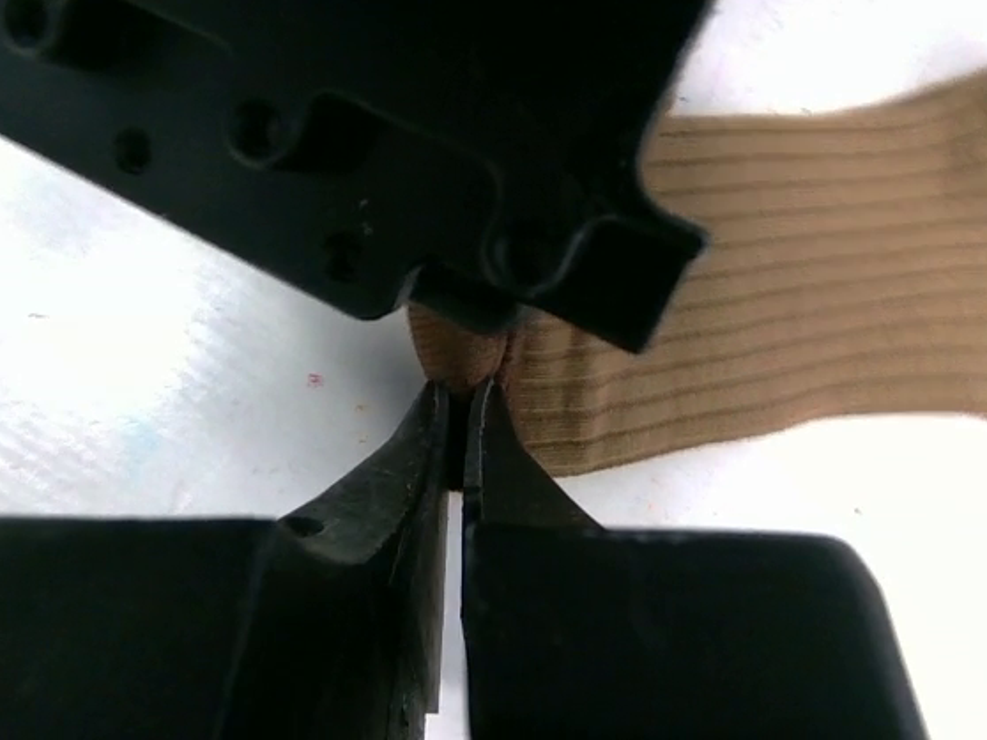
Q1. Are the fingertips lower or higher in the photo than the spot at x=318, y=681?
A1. higher

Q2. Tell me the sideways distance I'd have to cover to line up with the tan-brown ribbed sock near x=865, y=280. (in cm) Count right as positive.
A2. +9.9

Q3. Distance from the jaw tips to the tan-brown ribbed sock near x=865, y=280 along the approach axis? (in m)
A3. 0.036

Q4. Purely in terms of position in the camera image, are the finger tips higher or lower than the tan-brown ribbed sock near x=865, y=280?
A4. lower

